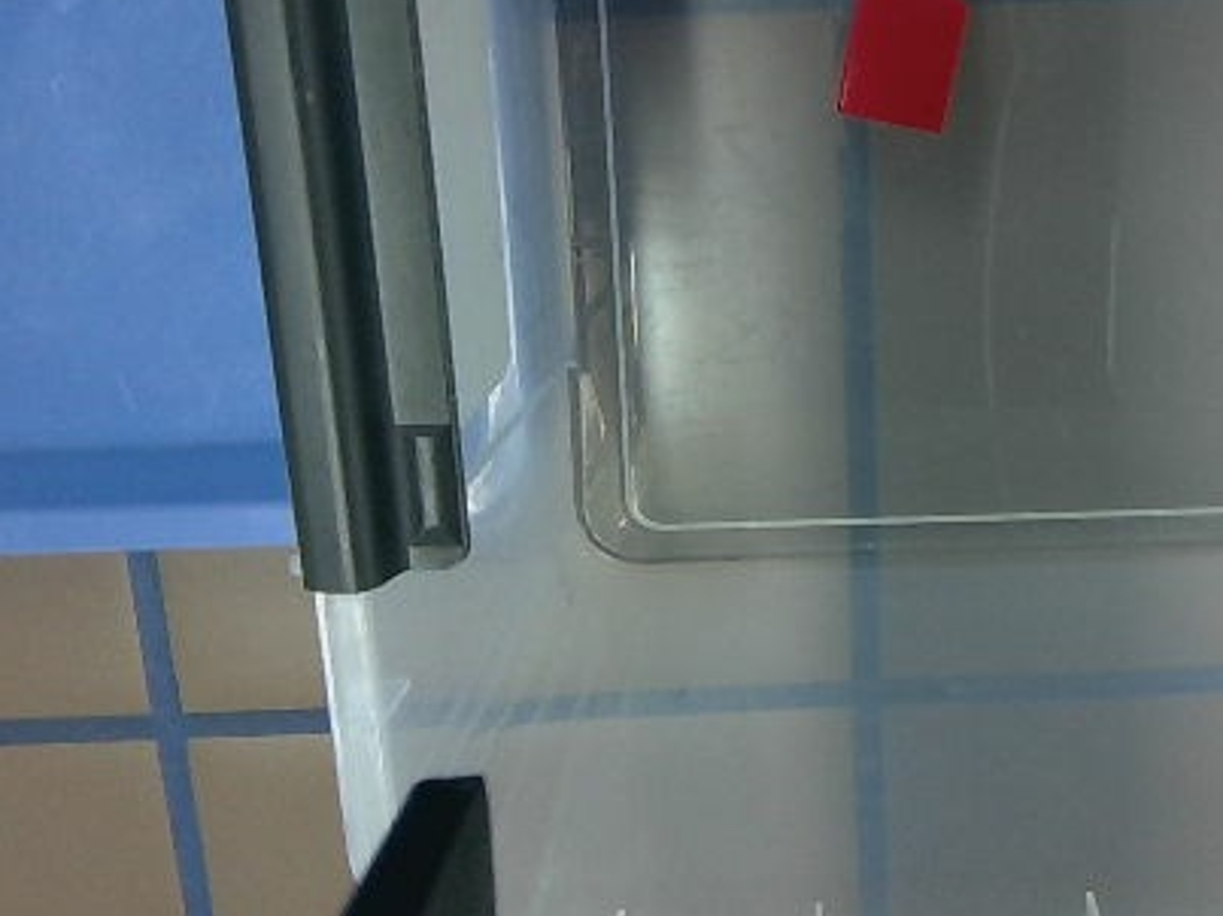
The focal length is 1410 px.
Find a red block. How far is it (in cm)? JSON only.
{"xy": [905, 34], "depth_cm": 38.7}
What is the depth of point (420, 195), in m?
0.269
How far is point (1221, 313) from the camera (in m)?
0.448
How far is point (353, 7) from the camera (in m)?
0.255
